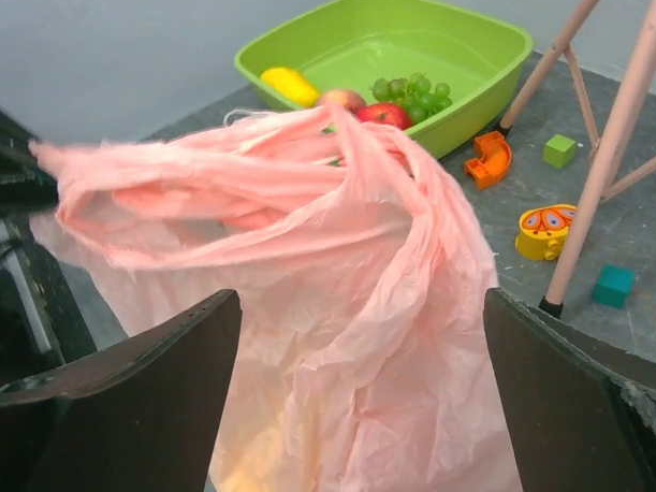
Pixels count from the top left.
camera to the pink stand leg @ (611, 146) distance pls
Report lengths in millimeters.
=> 306
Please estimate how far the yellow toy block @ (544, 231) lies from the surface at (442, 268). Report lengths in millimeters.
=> 272
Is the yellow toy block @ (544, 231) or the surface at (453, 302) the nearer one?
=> surface at (453, 302)
